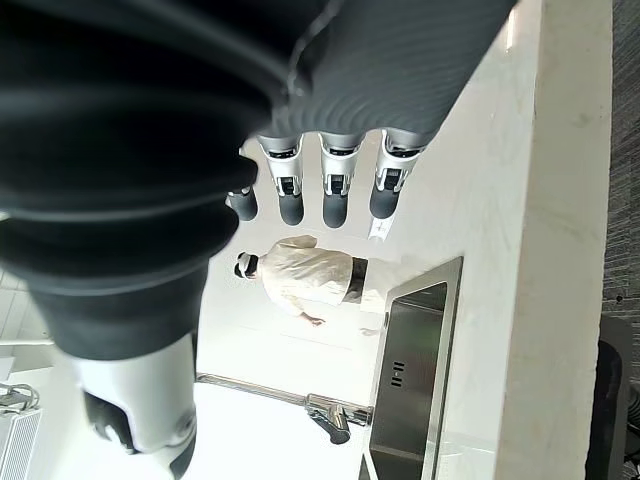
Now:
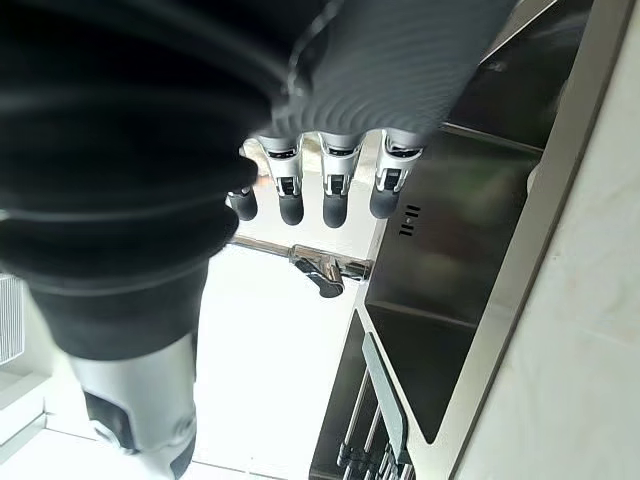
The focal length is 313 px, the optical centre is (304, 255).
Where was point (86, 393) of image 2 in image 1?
on the gripper
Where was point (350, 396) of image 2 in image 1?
out of view
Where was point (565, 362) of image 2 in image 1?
out of view
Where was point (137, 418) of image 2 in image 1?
on the gripper
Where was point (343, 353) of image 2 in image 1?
out of view
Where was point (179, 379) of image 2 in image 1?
on the gripper
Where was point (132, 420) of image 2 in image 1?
on the gripper
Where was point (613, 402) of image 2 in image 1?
out of view
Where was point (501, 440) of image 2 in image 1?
out of view
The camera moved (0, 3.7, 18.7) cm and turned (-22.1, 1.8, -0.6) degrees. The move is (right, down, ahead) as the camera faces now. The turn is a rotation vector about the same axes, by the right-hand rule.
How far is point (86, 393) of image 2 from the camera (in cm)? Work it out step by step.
In image 1: it moves with the camera, so can't triangulate
Depth by eye: about 6.3 cm
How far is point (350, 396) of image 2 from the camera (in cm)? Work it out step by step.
In image 1: out of view, so can't triangulate
Depth by eye: about 60.2 cm
